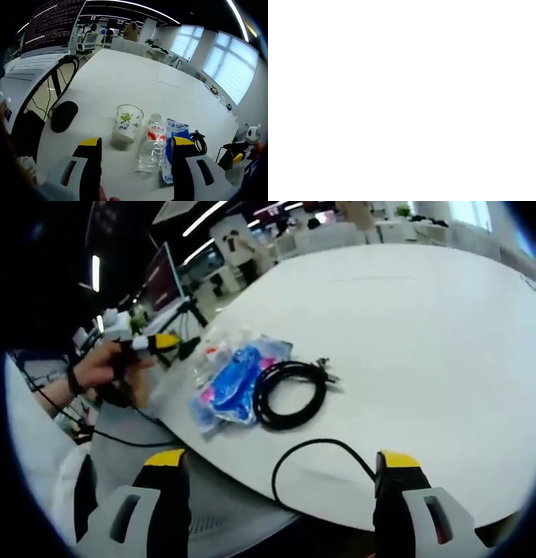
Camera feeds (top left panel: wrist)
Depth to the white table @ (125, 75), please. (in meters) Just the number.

0.468

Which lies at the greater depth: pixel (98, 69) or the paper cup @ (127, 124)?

pixel (98, 69)

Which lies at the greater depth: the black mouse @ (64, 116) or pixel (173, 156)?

black mouse @ (64, 116)

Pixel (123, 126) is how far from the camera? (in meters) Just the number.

0.176

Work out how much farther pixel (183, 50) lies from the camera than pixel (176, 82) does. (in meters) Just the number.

2.327

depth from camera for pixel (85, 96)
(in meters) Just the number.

0.268

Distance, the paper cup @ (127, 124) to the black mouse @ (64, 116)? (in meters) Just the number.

0.166

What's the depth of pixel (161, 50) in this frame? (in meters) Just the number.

3.115

